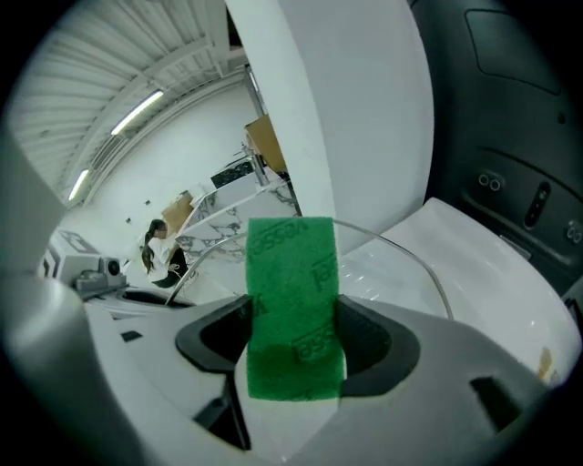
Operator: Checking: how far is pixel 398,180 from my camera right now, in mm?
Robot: About 180mm.
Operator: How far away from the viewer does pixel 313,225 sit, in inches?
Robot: I'd estimate 4.6in.
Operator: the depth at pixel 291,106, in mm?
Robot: Around 140mm.
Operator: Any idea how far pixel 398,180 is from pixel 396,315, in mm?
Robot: I get 206mm.
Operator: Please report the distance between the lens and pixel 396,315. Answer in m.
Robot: Roughly 0.059m.
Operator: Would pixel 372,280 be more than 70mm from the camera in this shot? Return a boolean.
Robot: true
